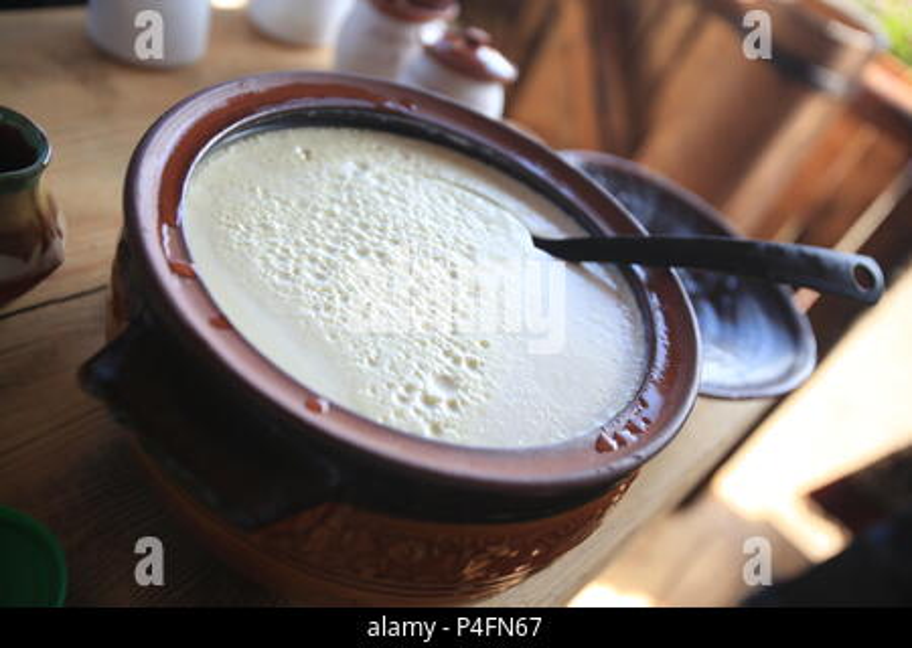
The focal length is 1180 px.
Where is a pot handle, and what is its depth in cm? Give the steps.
Location: (205, 430)
Endpoints: (102, 349), (311, 507)
Size in the image = sqrt((311 - 102)^2 + (507 - 349)^2) = 262 px
Real size: about 11.4 cm
Depth = focal length * real size / size in the image = 1180 * 11.4 / 262 = 51.3 cm
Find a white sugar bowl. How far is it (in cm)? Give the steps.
Location: (463, 69)
Endpoints: (412, 59), (515, 79)
Size in the image = sqrt((515 - 412)^2 + (79 - 59)^2) = 105 px
Real size: about 8.3 cm
Depth = focal length * real size / size in the image = 1180 * 8.3 / 105 = 93.3 cm
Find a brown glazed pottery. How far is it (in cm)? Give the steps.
Location: (319, 450)
Endpoints: (124, 244), (592, 529)
Size in the image = sqrt((592 - 124)^2 + (529 - 244)^2) = 548 px
Real size: about 24.7 cm
Depth = focal length * real size / size in the image = 1180 * 24.7 / 548 = 53.2 cm
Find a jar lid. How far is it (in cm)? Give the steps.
Location: (473, 55)
Endpoints: (430, 43), (515, 73)
Size in the image = sqrt((515 - 430)^2 + (73 - 43)^2) = 90 px
Real size: about 7.1 cm
Depth = focal length * real size / size in the image = 1180 * 7.1 / 90 = 93.1 cm
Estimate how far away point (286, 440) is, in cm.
50.7
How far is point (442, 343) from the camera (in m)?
0.599
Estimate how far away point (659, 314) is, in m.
0.662
